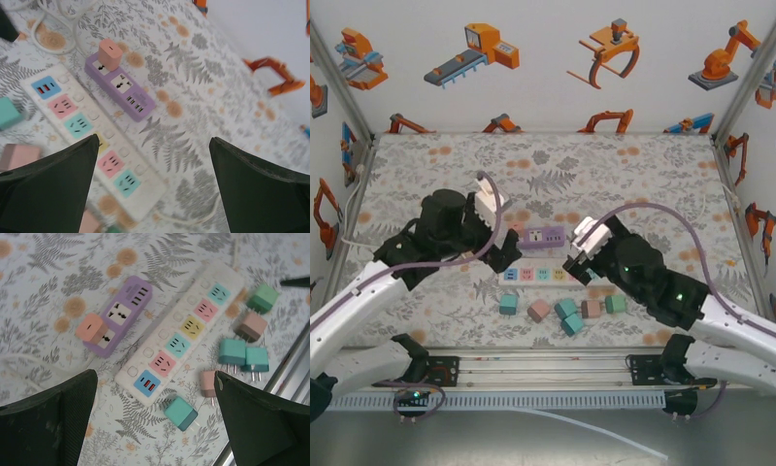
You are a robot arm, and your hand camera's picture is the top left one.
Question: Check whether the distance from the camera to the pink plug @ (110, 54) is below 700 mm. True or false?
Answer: true

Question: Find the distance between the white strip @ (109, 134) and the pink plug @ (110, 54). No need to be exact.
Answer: 141 mm

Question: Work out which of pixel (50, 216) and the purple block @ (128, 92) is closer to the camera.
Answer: pixel (50, 216)

